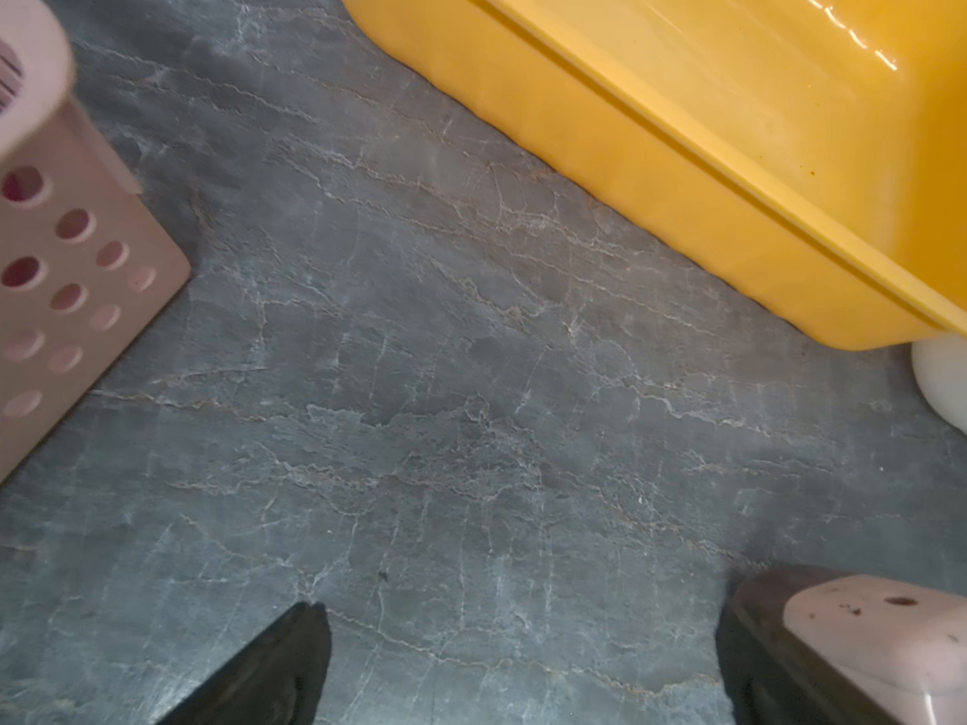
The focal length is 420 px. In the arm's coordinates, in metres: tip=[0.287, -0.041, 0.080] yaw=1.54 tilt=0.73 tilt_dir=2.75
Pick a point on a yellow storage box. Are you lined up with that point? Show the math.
Yellow storage box: pixel (827, 142)
Going straight down, the gripper lands at: (463, 557)
Error right in the picture: about 0.222 m
Error up in the picture: about 0.220 m
Picture right, in the arm's axes = (cos(yaw), sin(yaw)) = (cos(1.54), sin(1.54)) = (0.031, 1.000)
Picture up, in the arm's axes = (-sin(yaw), cos(yaw)) = (-1.000, 0.031)
Move = error right * picture right + error up * picture up = 0.222 * (0.031, 1.000) + 0.220 * (-1.000, 0.031) = (-0.213, 0.229) m
Goal = tip + move = (0.287, -0.041) + (-0.213, 0.229) = (0.074, 0.188) m
Distance to move = sqrt((-0.213)^2 + 0.229^2) = 0.313 m
Lined up (within 0.02 m)? 0.313 >= 0.02, so no
